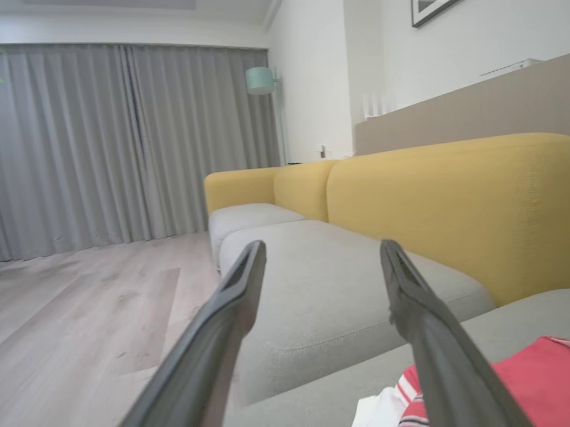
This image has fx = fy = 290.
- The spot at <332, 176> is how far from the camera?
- 1.56 m, roughly.
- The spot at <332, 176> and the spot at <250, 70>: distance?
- Around 1.96 m.
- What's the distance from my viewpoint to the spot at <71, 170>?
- Its depth is about 3.12 m.
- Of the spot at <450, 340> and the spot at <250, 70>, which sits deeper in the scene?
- The spot at <250, 70> is further.
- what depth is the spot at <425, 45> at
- 1.51 m, roughly.
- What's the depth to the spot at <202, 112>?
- Roughly 3.39 m from the viewpoint.
